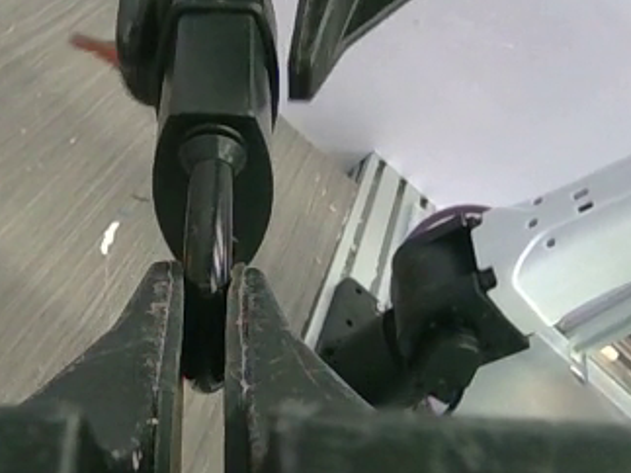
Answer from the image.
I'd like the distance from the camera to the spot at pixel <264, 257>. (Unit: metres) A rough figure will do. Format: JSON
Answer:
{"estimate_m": 0.59}
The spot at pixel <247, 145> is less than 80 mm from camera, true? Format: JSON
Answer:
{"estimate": false}
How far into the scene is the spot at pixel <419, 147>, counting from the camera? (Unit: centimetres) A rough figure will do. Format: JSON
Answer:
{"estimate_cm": 79}
